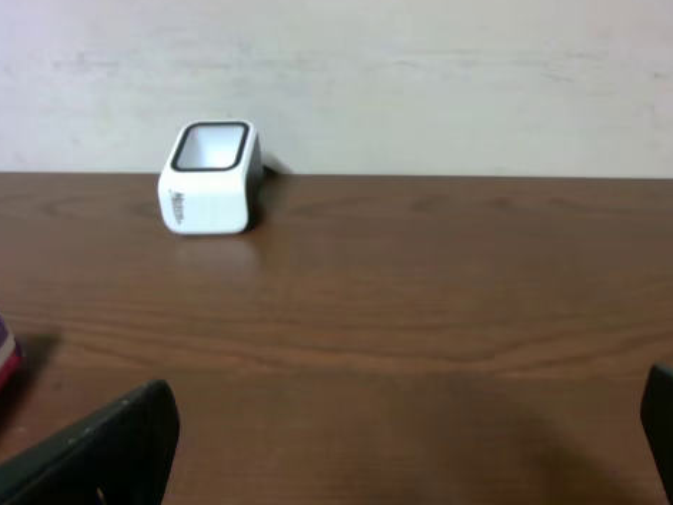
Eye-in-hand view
How far do I shift left or right to line up with the small white box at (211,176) (millimeters)? Answer in a sentence.
The off-center distance of the small white box from the gripper centerline is 188 millimetres left.
How far does the arm still need to advance before the fingertips are even with the small white box (millimeters)? Answer in a sentence.
The approach-axis offset between the TCP and the small white box is 371 millimetres.
